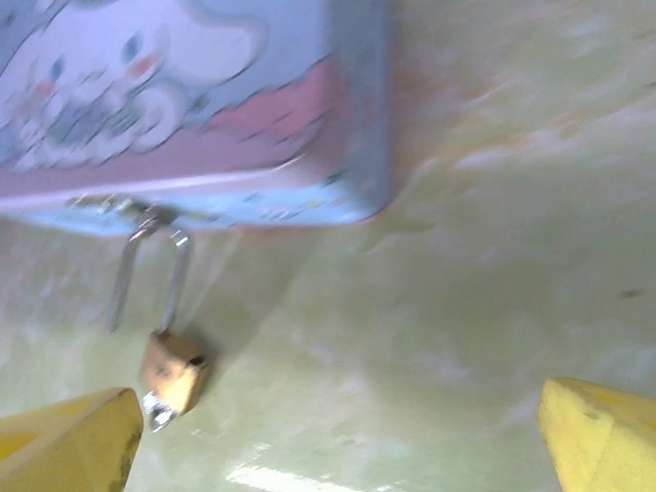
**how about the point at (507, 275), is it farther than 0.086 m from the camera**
Yes

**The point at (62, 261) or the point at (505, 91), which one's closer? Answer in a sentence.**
Depth-wise, of the point at (505, 91) and the point at (62, 261), the nearer is the point at (505, 91).

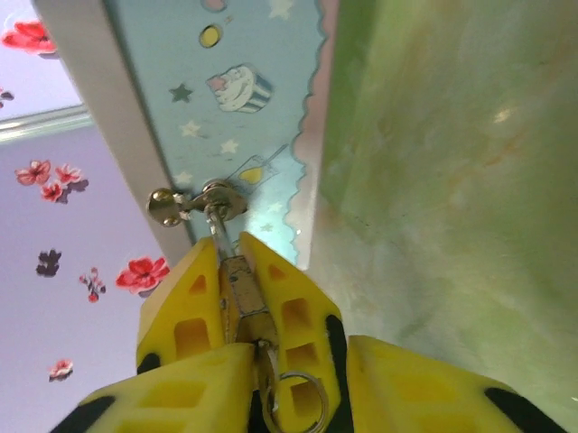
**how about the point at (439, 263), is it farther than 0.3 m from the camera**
No

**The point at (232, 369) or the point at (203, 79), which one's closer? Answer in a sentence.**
Depth-wise, of the point at (203, 79) and the point at (232, 369), the nearer is the point at (232, 369).

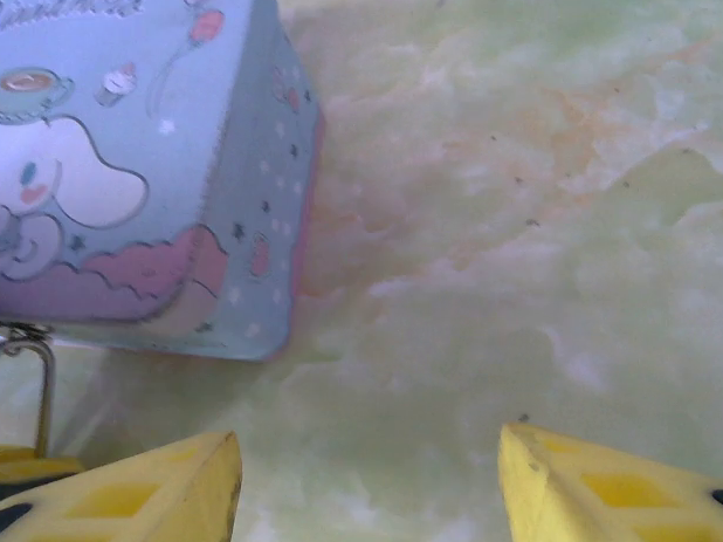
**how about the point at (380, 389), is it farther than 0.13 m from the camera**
Yes

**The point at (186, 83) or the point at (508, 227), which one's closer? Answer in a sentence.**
Depth-wise, of the point at (508, 227) and the point at (186, 83), the nearer is the point at (186, 83).

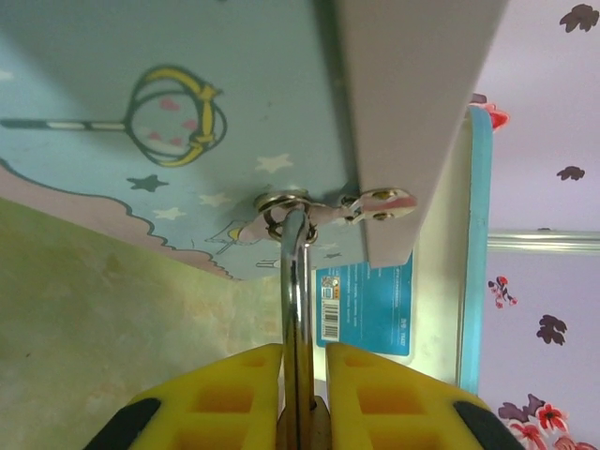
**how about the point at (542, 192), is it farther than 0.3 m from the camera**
Yes

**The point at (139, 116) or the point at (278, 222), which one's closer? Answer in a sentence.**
Depth-wise, of the point at (278, 222) and the point at (139, 116), the nearer is the point at (139, 116).

